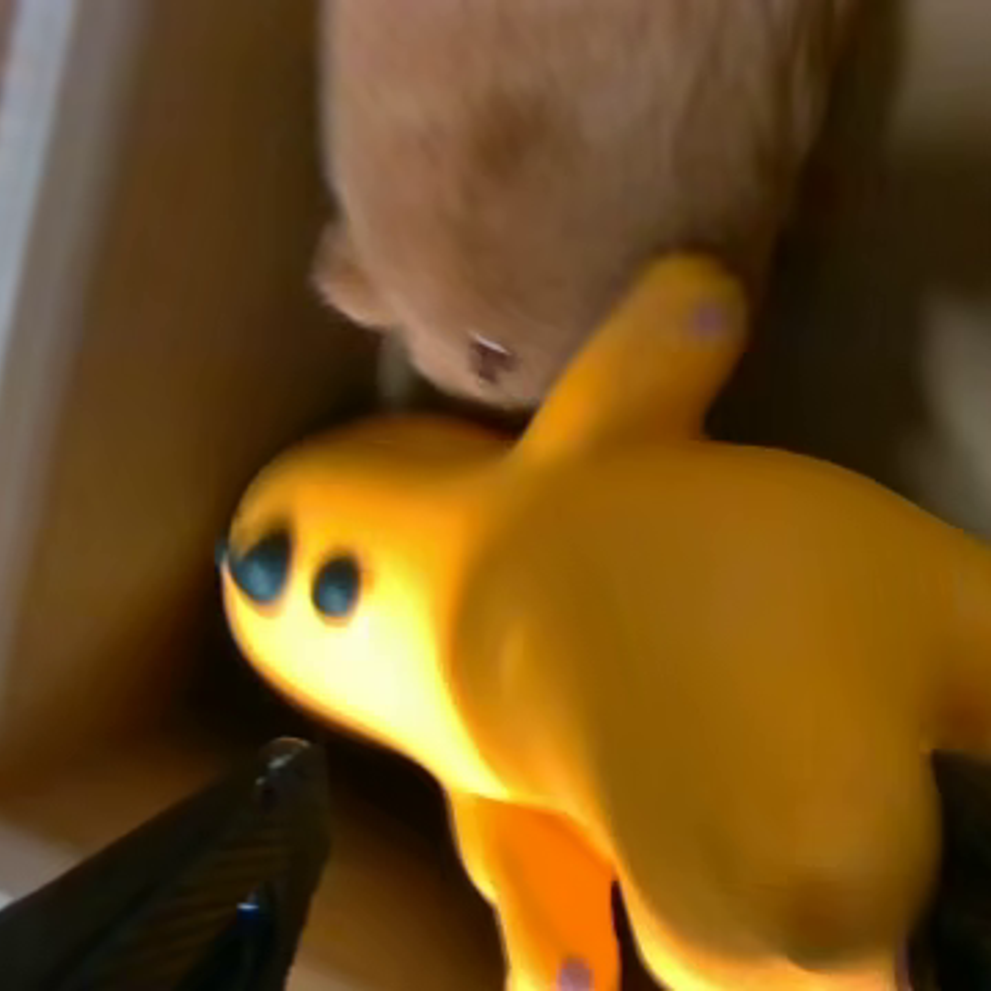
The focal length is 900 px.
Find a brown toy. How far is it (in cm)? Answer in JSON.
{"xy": [571, 136], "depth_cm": 11.9}
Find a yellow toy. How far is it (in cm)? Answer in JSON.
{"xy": [620, 609], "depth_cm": 9.4}
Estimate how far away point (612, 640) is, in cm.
9.2
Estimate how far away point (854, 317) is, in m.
0.182
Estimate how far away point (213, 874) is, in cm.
7.3
